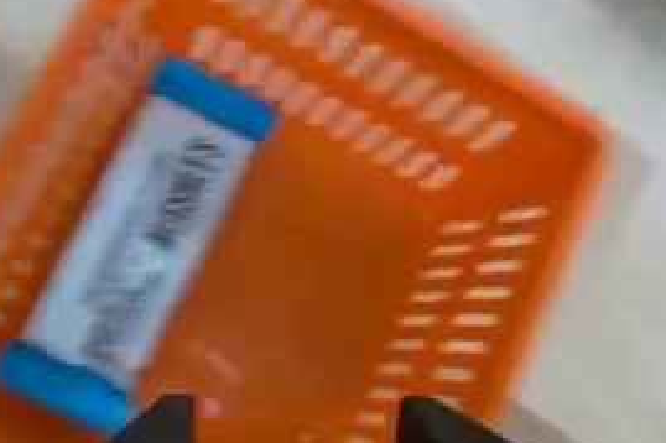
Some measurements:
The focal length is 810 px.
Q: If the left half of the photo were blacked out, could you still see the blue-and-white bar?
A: no
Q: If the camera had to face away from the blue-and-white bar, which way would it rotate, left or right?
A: right
